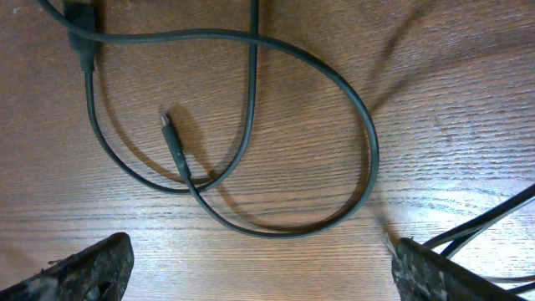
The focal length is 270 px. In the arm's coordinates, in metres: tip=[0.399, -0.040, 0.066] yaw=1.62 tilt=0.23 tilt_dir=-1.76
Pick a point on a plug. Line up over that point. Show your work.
Plug: at (80, 20)
Where the gripper would land: (292, 163)
Error right in the picture ≈ -0.121 m
Error up in the picture ≈ 0.079 m
Picture right, in the arm's axes = (cos(yaw), sin(yaw)) = (cos(1.62), sin(1.62)) = (-0.049, 0.999)
Picture up, in the arm's axes = (-sin(yaw), cos(yaw)) = (-0.999, -0.049)
Move = error right × picture right + error up × picture up = -0.121 × (-0.049, 0.999) + 0.079 × (-0.999, -0.049) = (-0.073, -0.125) m
New position = tip + move = (0.399, -0.040) + (-0.073, -0.125) = (0.326, -0.165) m
Length of the move = √((-0.073)² + (-0.125)²) = 0.145 m
Lined up before moving (within 0.02 m)? 0.145 ≥ 0.02, so no
